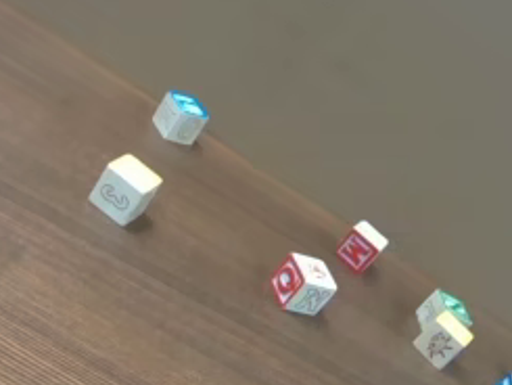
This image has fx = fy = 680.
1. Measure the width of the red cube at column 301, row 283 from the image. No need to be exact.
43 mm.
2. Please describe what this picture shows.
The picture shows several small toy blocks decorated with letters and pictures, spread across a brown wooden surface beside a plain greyish-brown area.
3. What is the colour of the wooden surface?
The wooden surface is brown.
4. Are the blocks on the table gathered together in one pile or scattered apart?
Mostly scattered apart
